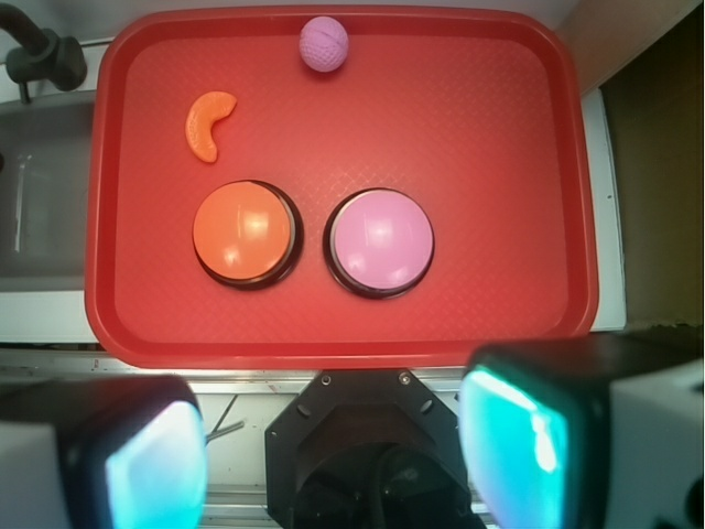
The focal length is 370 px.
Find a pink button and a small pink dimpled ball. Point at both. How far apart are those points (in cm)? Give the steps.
Pink button: pixel (381, 241), depth ~ 27.8 cm
Small pink dimpled ball: pixel (323, 44), depth ~ 27.9 cm
Gap in the image plane ~ 16.2 cm
Depth gap = 27.9 - 27.8 = 0.1 cm
Total distance = sqrt(gap in the image plane**2 + depth gap**2) = sqrt(16.2**2 + 0.1**2) = 16.2 cm
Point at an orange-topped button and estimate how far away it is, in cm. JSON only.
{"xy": [243, 234], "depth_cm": 27.6}
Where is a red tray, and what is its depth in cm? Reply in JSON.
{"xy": [507, 143], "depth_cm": 30.7}
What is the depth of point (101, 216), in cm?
28.6
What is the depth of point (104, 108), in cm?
29.2
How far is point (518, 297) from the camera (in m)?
0.299
